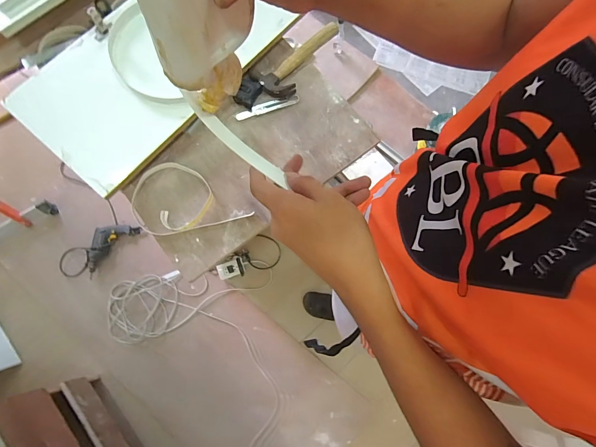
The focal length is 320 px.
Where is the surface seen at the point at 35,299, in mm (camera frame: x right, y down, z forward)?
(-1185, 344, 1447)

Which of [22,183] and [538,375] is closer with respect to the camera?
[538,375]

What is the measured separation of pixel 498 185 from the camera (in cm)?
23.6

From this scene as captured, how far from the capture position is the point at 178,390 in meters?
1.338

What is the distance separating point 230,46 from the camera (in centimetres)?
27.3

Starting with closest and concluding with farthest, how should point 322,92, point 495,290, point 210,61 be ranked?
1. point 495,290
2. point 210,61
3. point 322,92

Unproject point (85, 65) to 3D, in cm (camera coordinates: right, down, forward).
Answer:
(-53.8, -40.0, 81.3)

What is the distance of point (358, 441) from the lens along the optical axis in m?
1.312

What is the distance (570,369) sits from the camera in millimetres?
174

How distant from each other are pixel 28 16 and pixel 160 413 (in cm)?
138.3

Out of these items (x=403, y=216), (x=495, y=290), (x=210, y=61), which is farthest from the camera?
(x=403, y=216)

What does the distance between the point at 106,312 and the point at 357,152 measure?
1322mm

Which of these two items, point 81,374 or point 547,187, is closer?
point 547,187

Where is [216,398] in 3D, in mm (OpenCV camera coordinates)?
(-338, 727, 1335)

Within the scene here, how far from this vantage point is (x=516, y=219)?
0.717 feet

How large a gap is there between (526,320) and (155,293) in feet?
4.928

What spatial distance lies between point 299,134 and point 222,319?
0.957 metres

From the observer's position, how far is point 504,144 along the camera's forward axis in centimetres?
25.7

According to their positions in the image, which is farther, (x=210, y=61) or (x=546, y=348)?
(x=210, y=61)

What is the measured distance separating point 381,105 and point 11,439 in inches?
76.10

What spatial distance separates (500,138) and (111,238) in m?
1.612

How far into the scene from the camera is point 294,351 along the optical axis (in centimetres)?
141.1

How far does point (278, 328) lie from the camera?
4.723ft
